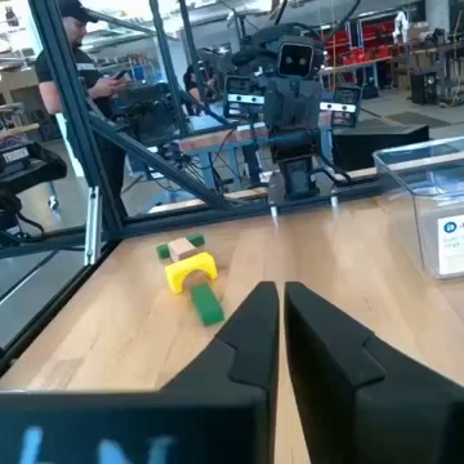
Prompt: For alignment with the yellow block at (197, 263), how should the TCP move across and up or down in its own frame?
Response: Left: 7.4 cm, down: 17.8 cm.

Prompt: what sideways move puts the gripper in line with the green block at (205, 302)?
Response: Left: 5.8 cm.

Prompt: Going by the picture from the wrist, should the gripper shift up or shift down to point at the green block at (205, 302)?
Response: Down.

